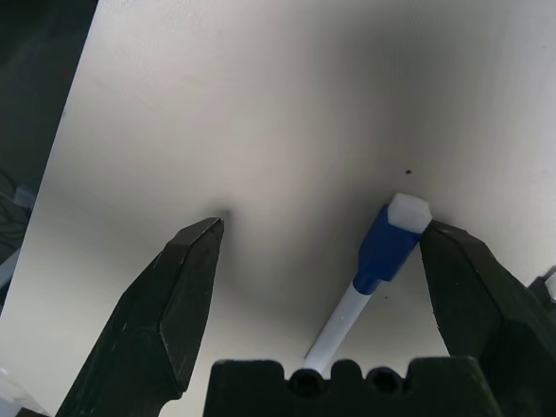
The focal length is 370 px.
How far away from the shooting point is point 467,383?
5.9 cm

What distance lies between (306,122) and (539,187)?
0.067 meters

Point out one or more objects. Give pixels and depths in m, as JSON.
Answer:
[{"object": "white pen", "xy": [383, 251], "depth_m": 0.116}]

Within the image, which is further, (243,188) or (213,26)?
(243,188)

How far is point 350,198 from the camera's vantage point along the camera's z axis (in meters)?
0.116

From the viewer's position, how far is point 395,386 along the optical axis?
6.1 centimetres

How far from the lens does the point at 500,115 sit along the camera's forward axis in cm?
9.2

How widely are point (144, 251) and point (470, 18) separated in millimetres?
134

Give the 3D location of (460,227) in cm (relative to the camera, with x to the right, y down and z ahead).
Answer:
(5.7, 0.6, 11.4)

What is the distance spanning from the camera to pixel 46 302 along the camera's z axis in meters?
0.191

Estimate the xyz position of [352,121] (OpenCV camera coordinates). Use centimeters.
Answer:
(2.0, -2.4, 10.1)

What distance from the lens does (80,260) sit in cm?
16.4

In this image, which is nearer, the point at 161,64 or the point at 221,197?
the point at 161,64

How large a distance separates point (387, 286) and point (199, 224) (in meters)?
0.072

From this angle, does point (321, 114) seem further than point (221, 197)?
No

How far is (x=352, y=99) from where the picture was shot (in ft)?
0.318

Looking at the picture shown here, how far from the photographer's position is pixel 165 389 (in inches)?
3.28

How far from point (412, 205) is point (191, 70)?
0.073m
